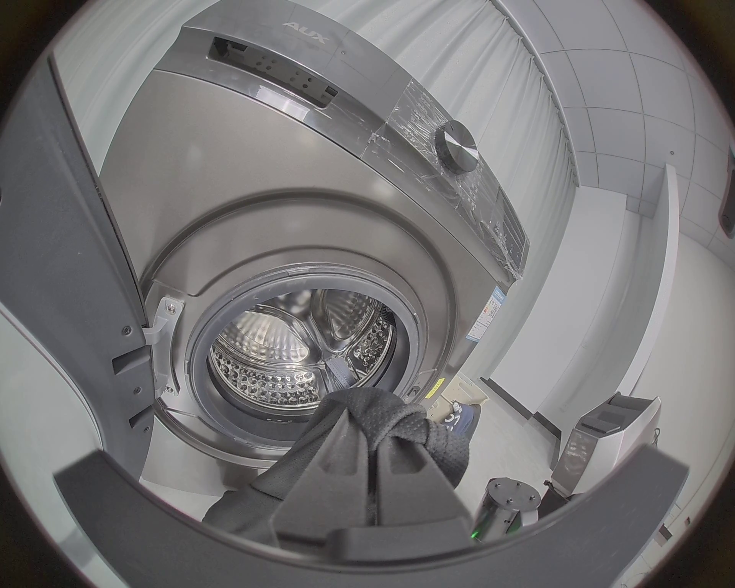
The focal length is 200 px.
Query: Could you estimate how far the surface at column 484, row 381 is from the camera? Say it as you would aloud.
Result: Two thousand fifty-seven millimetres
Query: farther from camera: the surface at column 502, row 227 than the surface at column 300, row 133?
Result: Yes
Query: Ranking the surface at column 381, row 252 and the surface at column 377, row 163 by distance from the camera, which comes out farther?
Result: The surface at column 381, row 252
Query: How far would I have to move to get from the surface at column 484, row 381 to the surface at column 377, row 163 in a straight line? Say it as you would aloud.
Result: Two thousand six hundred thirty-two millimetres
